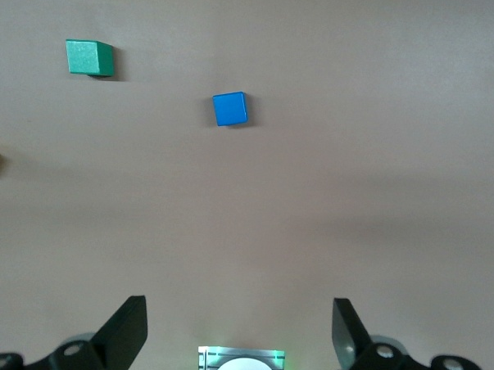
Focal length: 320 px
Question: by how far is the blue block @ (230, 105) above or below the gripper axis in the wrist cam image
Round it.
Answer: 16 cm up

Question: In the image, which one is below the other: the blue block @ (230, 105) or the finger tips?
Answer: the finger tips

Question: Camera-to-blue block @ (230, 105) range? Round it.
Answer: about 51 cm

